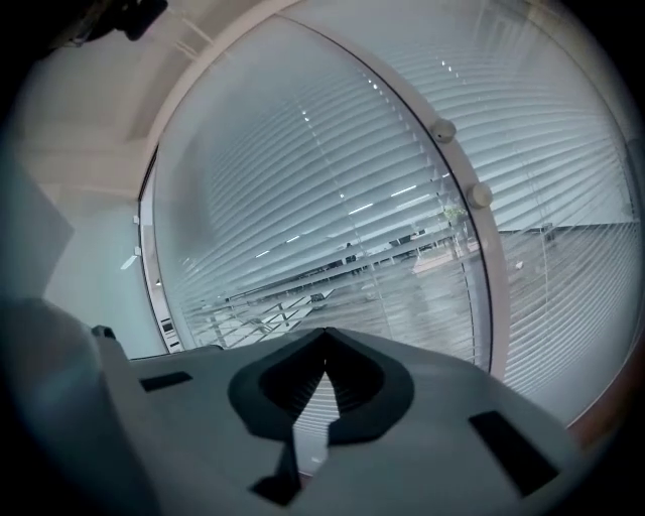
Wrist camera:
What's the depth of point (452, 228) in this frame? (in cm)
17.8 centimeters
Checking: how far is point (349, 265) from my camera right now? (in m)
0.241 meters
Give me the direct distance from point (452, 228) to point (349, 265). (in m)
0.165 meters
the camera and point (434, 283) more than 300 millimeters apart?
No
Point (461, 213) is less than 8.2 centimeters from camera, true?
No
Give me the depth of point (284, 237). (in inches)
10.9 inches
